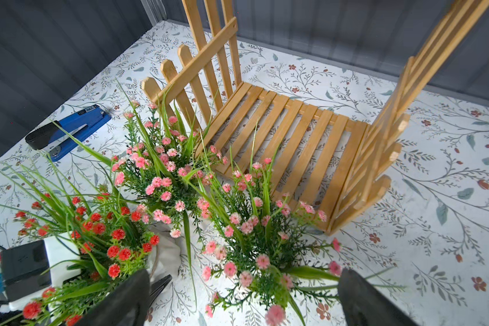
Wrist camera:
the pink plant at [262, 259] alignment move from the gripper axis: 1.0 cm right and 3.4 cm down.
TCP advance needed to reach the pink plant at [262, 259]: 4.2 cm.
